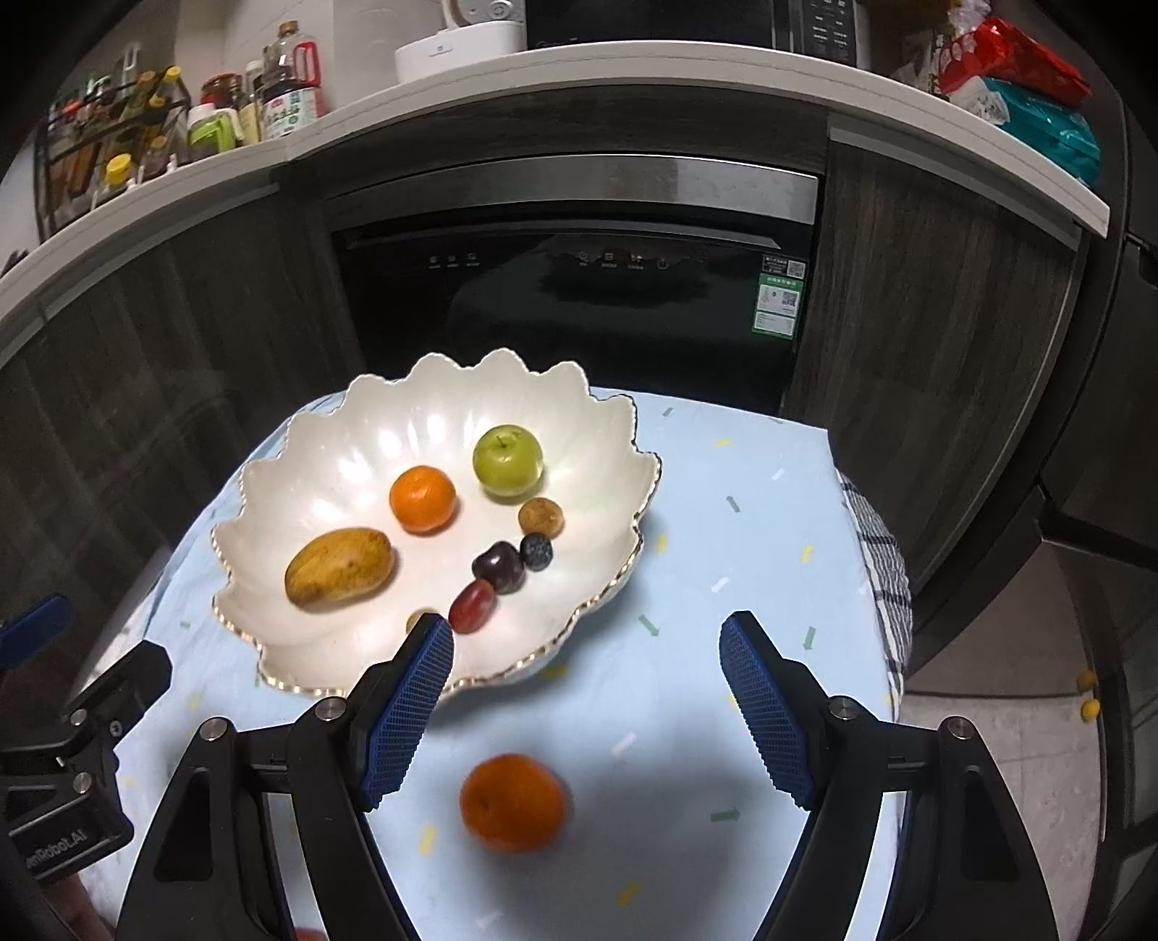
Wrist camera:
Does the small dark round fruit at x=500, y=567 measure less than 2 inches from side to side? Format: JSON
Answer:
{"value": true}
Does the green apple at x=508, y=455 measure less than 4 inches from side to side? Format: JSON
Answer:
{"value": true}
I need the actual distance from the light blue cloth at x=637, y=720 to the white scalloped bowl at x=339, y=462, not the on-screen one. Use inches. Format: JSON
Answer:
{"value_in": 11.2}
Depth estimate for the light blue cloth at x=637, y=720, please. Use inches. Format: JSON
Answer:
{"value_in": 8.0}
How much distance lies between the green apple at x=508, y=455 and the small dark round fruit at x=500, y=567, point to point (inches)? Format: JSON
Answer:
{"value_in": 3.0}
